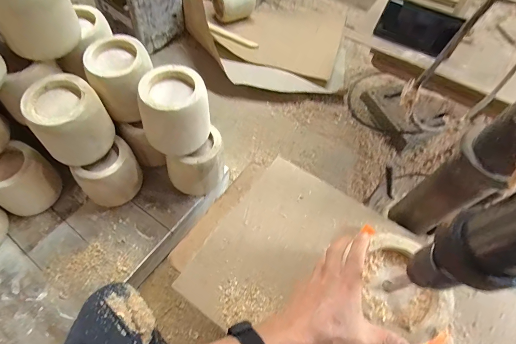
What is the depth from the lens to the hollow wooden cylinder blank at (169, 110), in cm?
60.9
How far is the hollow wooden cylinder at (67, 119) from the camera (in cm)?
59.8
